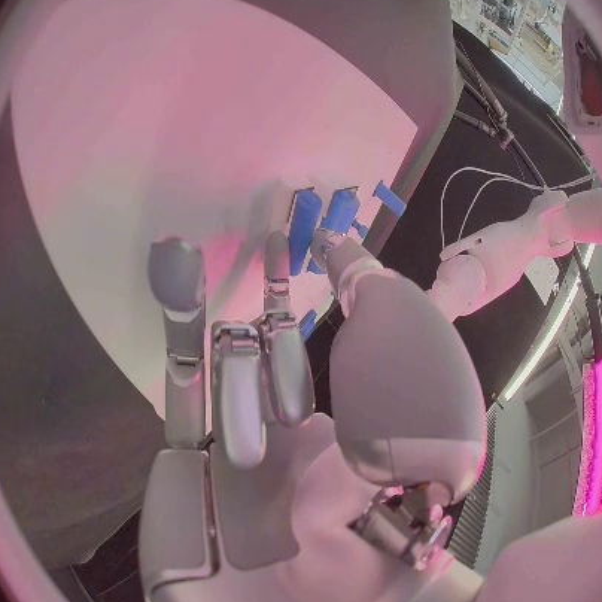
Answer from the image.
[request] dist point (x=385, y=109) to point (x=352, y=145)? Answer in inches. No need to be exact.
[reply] 2 in
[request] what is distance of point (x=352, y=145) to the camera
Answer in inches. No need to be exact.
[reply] 6 in
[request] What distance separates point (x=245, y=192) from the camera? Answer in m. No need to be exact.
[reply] 0.10 m
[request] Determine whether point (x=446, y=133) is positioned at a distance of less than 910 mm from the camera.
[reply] yes
